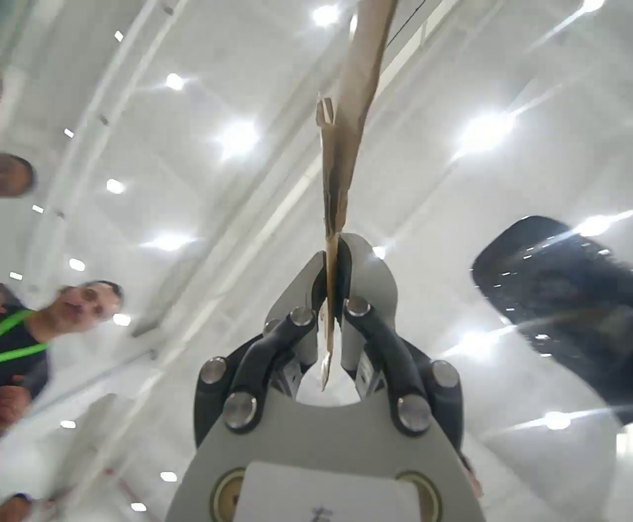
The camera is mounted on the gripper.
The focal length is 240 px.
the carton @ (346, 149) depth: 8.9 cm
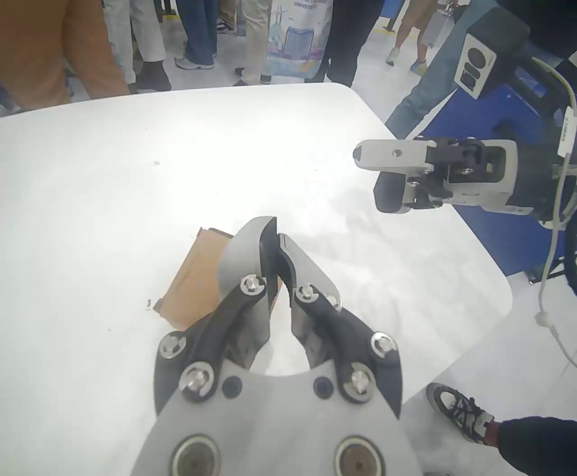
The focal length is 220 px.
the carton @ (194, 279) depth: 17.8 cm
